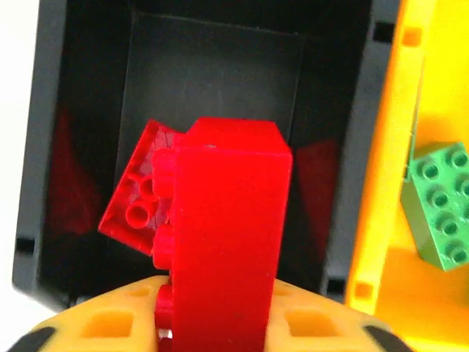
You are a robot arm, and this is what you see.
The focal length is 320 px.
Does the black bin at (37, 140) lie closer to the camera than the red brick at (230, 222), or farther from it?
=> farther
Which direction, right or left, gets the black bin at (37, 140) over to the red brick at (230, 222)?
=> right
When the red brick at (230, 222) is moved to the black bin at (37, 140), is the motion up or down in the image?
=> up
